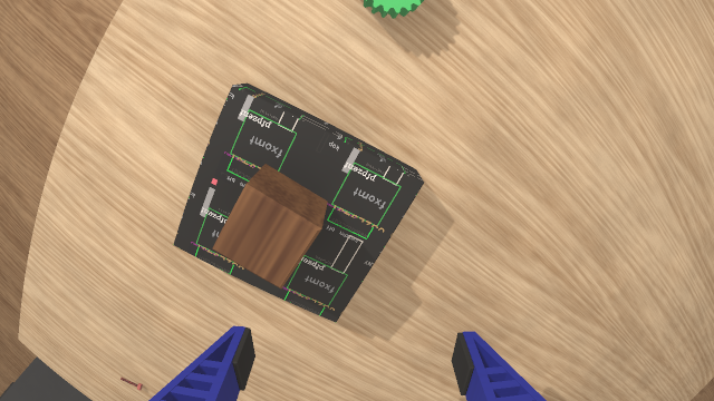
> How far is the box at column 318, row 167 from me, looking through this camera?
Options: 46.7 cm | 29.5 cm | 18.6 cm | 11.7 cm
18.6 cm
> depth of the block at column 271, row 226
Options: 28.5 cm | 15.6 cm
15.6 cm
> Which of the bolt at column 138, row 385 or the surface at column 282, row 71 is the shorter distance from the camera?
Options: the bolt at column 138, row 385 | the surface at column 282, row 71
the surface at column 282, row 71
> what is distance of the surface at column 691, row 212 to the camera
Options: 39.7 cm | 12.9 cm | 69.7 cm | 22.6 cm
22.6 cm
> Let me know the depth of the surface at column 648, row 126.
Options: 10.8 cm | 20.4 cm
20.4 cm
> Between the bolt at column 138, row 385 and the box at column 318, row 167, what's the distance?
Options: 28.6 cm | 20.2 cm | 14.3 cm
28.6 cm
